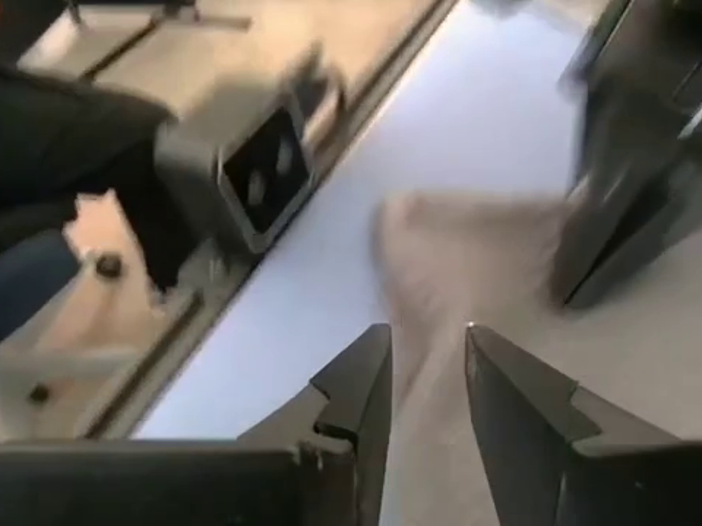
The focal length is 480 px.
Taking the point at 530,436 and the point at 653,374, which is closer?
the point at 530,436

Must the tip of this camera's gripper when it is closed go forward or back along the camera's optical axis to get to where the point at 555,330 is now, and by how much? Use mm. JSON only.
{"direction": "forward", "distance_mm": 68}

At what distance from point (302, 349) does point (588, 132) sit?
124mm

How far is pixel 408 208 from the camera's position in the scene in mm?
215

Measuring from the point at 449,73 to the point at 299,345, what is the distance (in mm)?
191

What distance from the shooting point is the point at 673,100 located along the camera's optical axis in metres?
0.14

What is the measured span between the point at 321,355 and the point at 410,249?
60mm

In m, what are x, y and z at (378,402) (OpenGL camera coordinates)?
(0.004, -0.022, -0.075)

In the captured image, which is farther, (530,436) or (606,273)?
(606,273)

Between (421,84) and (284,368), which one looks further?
(421,84)

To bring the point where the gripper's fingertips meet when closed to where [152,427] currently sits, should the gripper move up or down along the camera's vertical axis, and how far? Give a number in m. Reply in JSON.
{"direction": "down", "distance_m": 0.037}

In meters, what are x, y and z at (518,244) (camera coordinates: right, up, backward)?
(0.072, 0.008, -0.199)

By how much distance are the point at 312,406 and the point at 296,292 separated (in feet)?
0.42

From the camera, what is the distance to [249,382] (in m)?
0.17

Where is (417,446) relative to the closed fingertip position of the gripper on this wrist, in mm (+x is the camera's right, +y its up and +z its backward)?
(6, -42, -46)

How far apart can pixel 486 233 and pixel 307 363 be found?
0.10 metres

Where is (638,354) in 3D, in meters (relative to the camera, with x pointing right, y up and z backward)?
(0.106, -0.034, -0.168)

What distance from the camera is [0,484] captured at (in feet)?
0.12

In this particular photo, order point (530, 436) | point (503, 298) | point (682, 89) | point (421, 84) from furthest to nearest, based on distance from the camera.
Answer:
point (421, 84)
point (503, 298)
point (682, 89)
point (530, 436)

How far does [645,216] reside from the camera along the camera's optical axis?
15.6 centimetres

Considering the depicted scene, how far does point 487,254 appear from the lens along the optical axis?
19.7 centimetres

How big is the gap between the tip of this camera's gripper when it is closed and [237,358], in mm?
90

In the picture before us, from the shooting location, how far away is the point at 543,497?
0.212ft

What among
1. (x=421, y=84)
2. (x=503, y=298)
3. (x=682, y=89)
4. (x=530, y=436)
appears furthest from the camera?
(x=421, y=84)

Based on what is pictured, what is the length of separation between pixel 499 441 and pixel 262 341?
0.377ft

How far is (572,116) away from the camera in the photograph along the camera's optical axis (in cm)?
24.8

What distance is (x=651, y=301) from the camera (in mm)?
179
